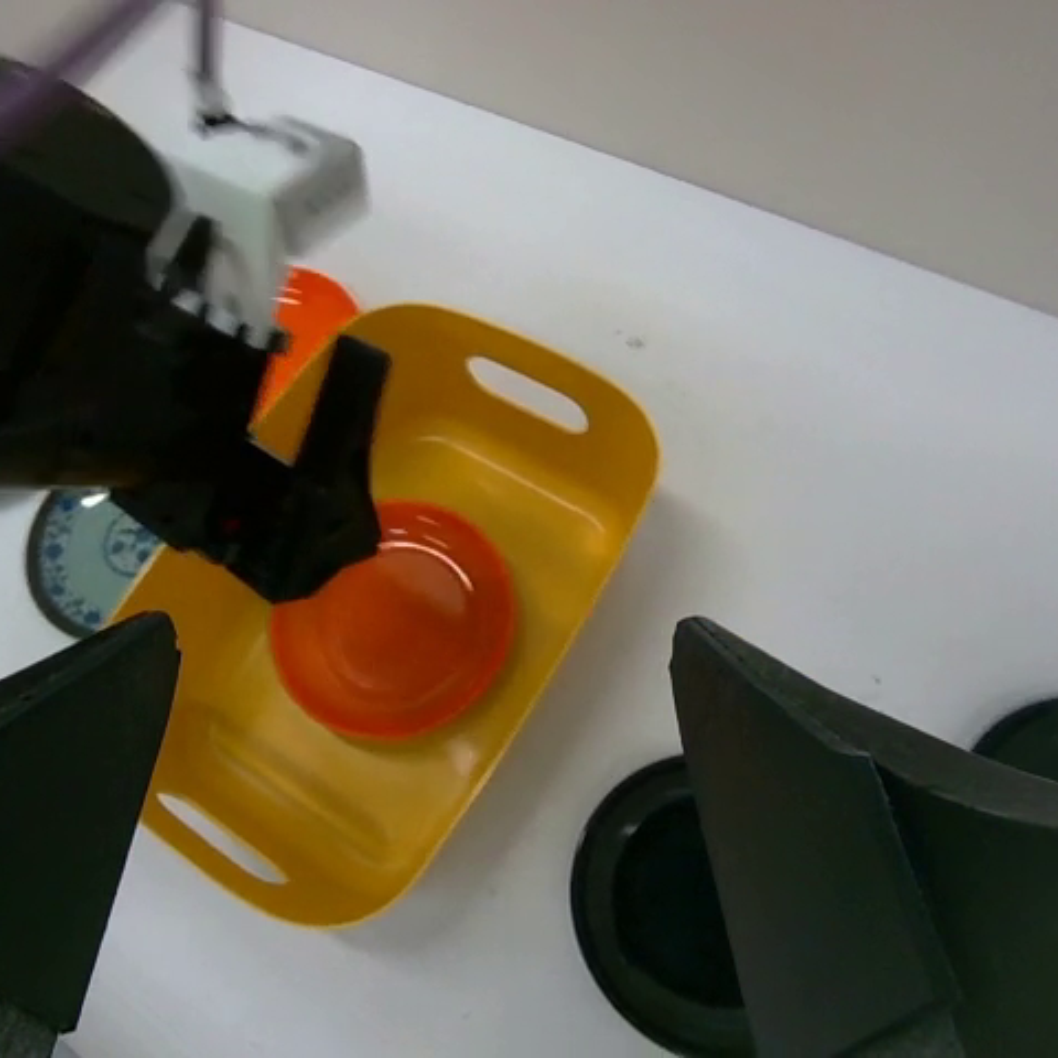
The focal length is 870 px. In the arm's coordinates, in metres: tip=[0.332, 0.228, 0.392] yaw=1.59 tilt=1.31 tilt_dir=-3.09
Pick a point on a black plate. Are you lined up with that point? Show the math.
Black plate: at (646, 915)
Spot straight below the gripper: (542, 837)
Error right in the picture ≈ 0.053 m
Error up in the picture ≈ -0.040 m
Picture right, in the arm's axes = (cos(yaw), sin(yaw)) = (cos(1.59), sin(1.59)) = (-0.019, 1.000)
Picture up, in the arm's axes = (-sin(yaw), cos(yaw)) = (-1.000, -0.019)
Move = error right × picture right + error up × picture up = 0.053 × (-0.019, 1.000) + (-0.040) × (-1.000, -0.019) = (0.039, 0.054) m
Target = tip + move = (0.332, 0.228) + (0.039, 0.054) = (0.371, 0.282) m
Length of the move = √(0.039² + 0.054²) = 0.067 m
Lined up (within 0.02 m)? 0.067 ≥ 0.02, so no
